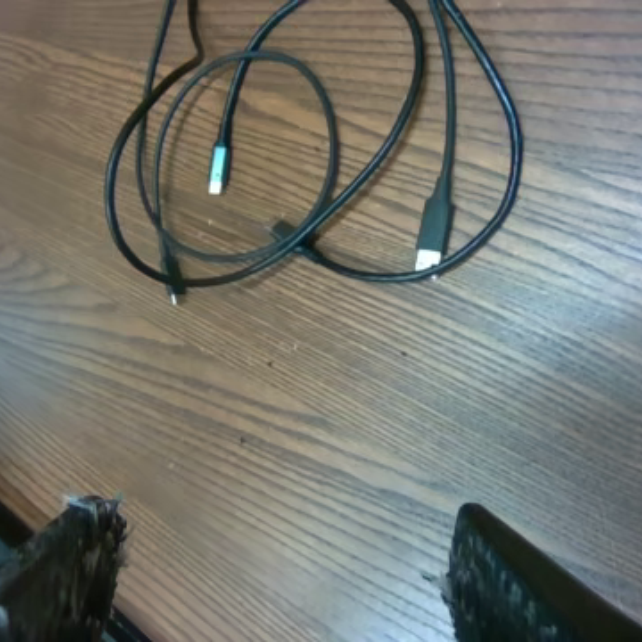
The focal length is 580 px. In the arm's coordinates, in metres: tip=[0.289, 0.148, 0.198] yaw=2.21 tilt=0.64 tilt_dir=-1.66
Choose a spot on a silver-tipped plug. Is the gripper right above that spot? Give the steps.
Silver-tipped plug: pixel (430, 232)
Going straight down, the gripper lands at: (507, 385)
Gap right in the picture ≈ -0.037 m
Gap up in the picture ≈ 0.074 m
Picture right, in the arm's axes = (cos(yaw), sin(yaw)) = (cos(2.21), sin(2.21)) = (-0.597, 0.803)
Picture up, in the arm's axes = (-sin(yaw), cos(yaw)) = (-0.803, -0.597)
Move = gap right × picture right + gap up × picture up = -0.037 × (-0.597, 0.803) + 0.074 × (-0.803, -0.597) = (-0.037, -0.074) m
New position = tip + move = (0.289, 0.148) + (-0.037, -0.074) = (0.252, 0.074) m
Length of the move = √((-0.037)² + (-0.074)²) = 0.083 m
Lined up (within 0.02 m)? 0.083 ≥ 0.02, so no
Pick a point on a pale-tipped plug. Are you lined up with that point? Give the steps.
Pale-tipped plug: pixel (218, 170)
Going straight down, the gripper lands at: (507, 385)
Gap right in the picture ≈ -0.169 m
Gap up in the picture ≈ 0.119 m
Picture right, in the arm's axes = (cos(yaw), sin(yaw)) = (cos(2.21), sin(2.21)) = (-0.597, 0.803)
Picture up, in the arm's axes = (-sin(yaw), cos(yaw)) = (-0.803, -0.597)
Move = gap right × picture right + gap up × picture up = -0.169 × (-0.597, 0.803) + 0.119 × (-0.803, -0.597) = (0.005, -0.207) m
New position = tip + move = (0.289, 0.148) + (0.005, -0.207) = (0.294, -0.059) m
Length of the move = √(0.005² + (-0.207)²) = 0.207 m
Lined up (within 0.02 m)? 0.207 ≥ 0.02, so no
